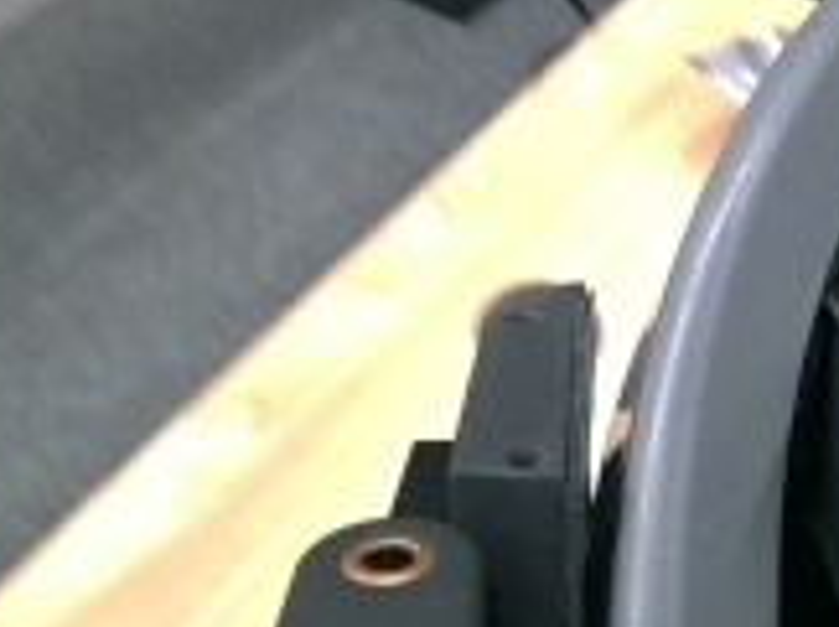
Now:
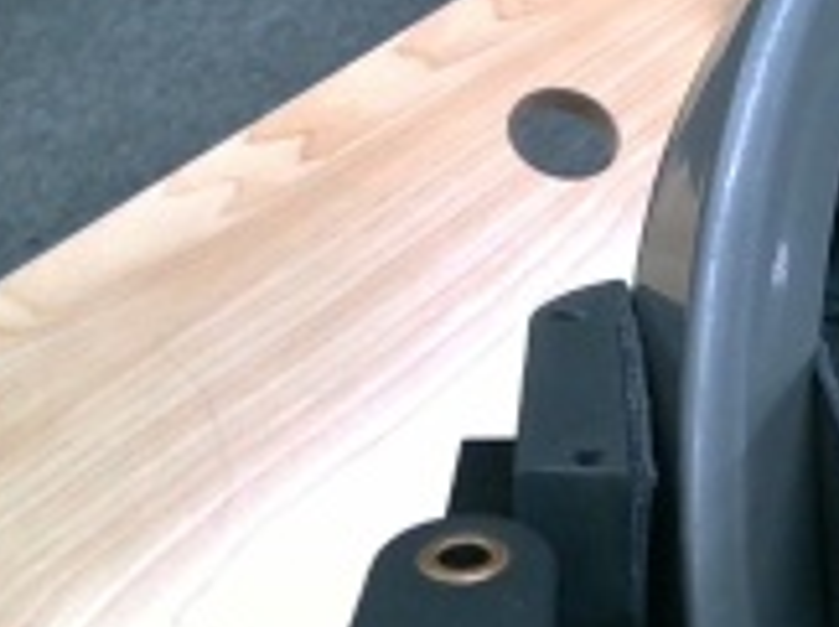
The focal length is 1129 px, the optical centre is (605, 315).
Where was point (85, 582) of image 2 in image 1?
out of view
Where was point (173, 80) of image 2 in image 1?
[195, 328]
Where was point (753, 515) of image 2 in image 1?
moved
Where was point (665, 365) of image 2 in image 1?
on the gripper
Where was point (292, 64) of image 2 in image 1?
[309, 285]
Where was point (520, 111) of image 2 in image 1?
[486, 320]
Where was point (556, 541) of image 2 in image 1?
on the gripper
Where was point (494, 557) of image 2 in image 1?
on the gripper
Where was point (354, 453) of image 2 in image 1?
out of view
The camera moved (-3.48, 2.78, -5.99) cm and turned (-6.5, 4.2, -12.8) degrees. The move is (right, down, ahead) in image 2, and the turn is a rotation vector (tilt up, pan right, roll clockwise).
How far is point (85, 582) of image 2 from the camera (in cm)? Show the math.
Match in image 1: out of view, so can't triangulate
Depth by eye ≈ 36.4 cm
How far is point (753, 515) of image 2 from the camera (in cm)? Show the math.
Match in image 1: it moved, so can't triangulate
Depth by eye ≈ 8.3 cm
